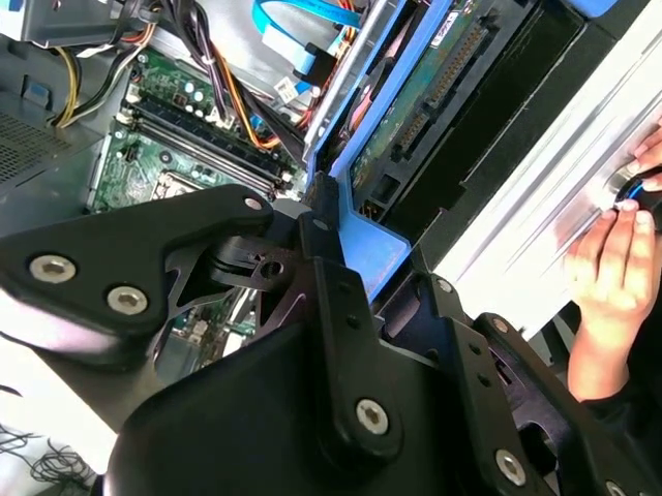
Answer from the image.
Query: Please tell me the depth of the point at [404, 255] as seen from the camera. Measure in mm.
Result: about 130 mm
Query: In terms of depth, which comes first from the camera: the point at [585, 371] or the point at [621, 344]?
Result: the point at [621, 344]
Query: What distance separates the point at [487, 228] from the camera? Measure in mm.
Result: about 436 mm
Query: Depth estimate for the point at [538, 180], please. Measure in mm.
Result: about 409 mm
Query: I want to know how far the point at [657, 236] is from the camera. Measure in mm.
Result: about 381 mm
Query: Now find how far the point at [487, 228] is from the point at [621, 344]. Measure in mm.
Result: about 213 mm
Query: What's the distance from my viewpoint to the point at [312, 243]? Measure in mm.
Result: about 105 mm
